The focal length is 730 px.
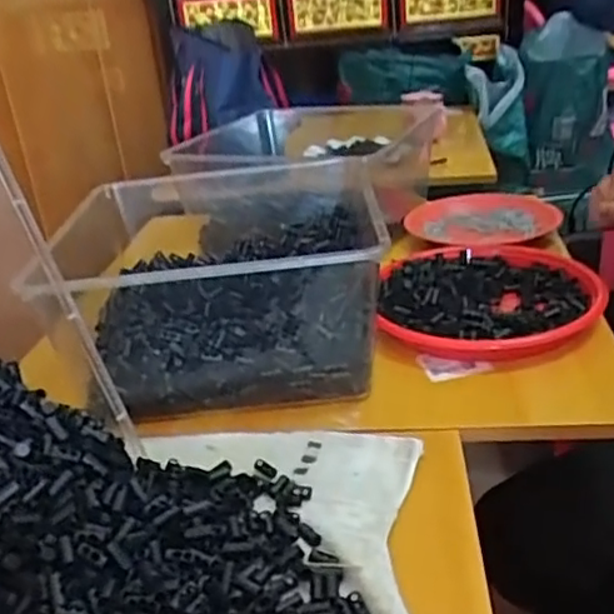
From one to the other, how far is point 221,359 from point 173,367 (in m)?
0.048

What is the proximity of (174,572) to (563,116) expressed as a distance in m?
1.515

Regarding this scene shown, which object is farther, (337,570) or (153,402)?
(153,402)

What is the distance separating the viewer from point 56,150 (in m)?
1.594

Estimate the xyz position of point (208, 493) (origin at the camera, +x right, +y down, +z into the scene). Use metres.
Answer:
(-0.070, 0.133, 0.520)

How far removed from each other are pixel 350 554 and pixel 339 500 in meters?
0.067

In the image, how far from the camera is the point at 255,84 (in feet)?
3.879

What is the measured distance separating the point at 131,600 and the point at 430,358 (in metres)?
0.363

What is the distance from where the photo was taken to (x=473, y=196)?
0.981m

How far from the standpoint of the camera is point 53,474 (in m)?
0.443

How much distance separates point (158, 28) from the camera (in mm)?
1897

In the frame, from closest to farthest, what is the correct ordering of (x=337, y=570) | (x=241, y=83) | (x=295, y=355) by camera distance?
1. (x=337, y=570)
2. (x=295, y=355)
3. (x=241, y=83)

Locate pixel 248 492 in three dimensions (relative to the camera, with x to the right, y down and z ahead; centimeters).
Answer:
(-4.2, 13.3, 52.2)

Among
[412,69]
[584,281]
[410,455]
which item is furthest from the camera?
[412,69]

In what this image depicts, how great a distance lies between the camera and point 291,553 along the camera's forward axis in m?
0.461

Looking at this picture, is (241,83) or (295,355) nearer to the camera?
(295,355)

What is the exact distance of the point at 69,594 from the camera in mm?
392

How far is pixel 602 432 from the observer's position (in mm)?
569

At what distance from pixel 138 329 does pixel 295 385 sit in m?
0.157

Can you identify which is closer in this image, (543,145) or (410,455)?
(410,455)

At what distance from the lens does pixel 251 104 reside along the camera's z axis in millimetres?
1167

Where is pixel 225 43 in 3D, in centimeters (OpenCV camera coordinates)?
(-14.3, -46.5, 130.8)

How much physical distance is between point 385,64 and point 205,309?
5.091 feet
